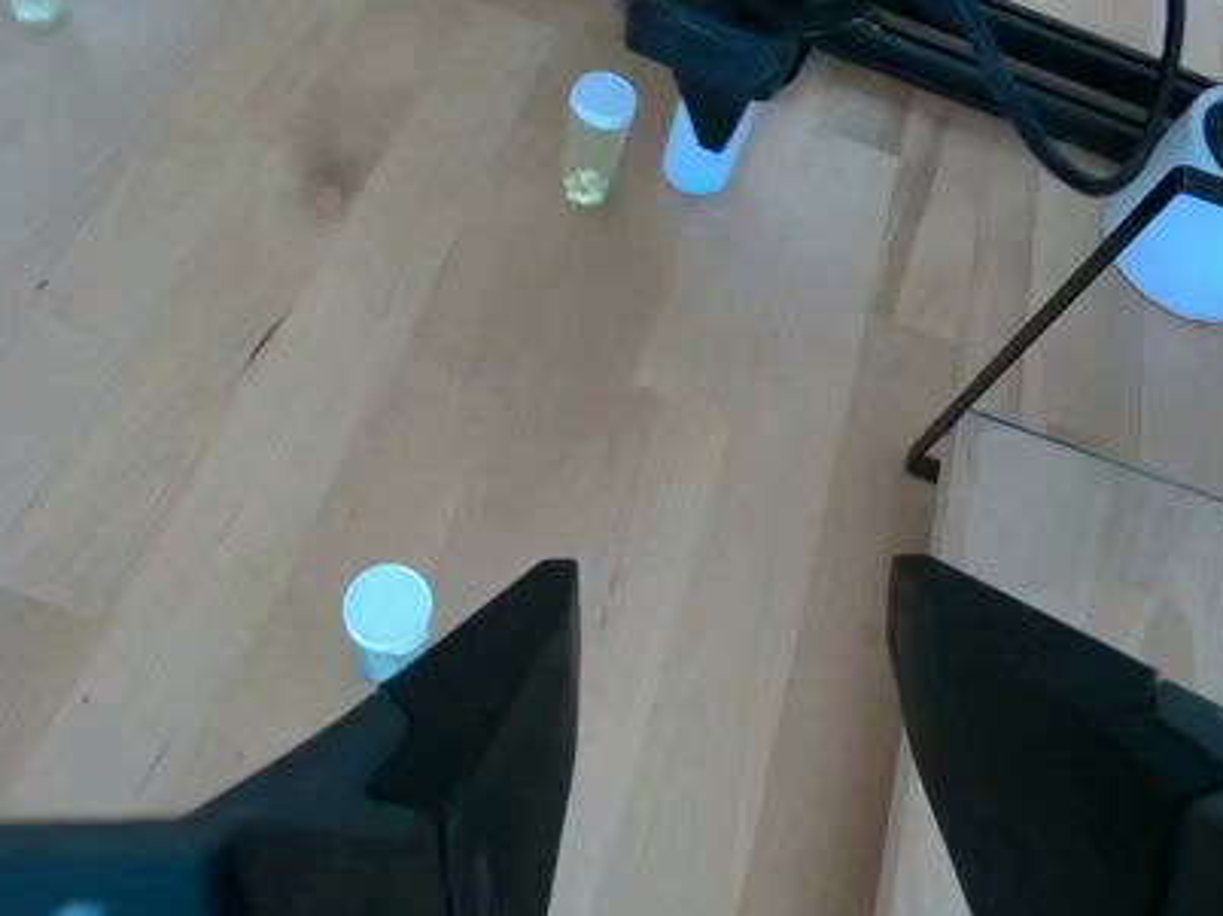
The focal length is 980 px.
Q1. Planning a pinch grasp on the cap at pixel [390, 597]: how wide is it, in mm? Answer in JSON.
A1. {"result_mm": 26}

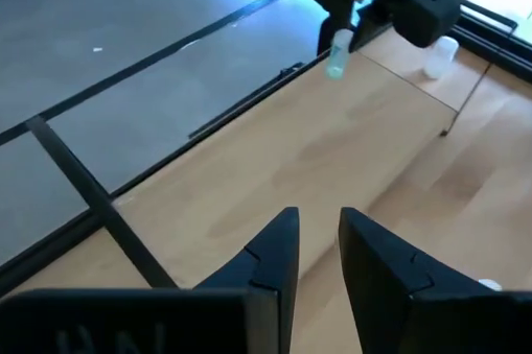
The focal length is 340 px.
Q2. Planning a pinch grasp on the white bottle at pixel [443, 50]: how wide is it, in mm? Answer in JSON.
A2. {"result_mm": 39}

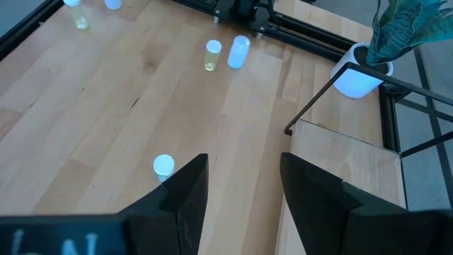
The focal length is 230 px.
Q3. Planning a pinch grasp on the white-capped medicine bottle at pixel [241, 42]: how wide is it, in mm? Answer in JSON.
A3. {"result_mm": 33}

